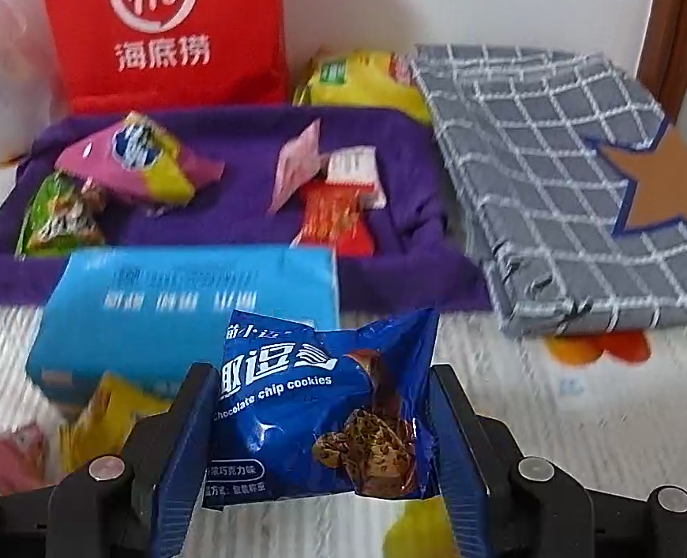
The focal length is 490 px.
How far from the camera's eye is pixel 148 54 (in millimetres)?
392

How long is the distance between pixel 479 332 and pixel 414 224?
83 mm

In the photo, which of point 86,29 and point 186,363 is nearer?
point 186,363

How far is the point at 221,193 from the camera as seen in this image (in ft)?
1.239

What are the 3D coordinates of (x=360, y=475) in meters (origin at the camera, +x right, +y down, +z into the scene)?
(0.004, 0.043, 0.100)

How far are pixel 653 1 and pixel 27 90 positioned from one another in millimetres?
744

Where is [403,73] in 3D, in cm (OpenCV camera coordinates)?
(6.3, -21.0, 46.5)

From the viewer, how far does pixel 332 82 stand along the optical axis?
0.444 metres

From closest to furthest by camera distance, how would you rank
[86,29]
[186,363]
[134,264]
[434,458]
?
[434,458], [186,363], [134,264], [86,29]

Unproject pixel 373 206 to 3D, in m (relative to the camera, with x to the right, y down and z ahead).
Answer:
(0.022, -0.054, 0.361)

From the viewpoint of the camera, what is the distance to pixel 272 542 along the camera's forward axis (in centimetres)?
20.1

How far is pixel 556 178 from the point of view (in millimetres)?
367

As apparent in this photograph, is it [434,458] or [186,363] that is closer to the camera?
[434,458]

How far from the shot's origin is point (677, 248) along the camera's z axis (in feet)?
1.035

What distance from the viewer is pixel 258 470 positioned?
0.099 m

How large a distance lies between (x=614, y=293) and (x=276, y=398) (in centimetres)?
25.6

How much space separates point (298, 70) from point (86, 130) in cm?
24.8

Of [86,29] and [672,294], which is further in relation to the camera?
[86,29]

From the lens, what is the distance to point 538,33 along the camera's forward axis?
1.631ft

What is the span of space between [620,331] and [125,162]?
35.8 cm

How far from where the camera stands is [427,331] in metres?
0.120

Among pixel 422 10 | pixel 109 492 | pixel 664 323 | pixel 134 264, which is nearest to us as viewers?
pixel 109 492

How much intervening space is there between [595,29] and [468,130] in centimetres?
32.3
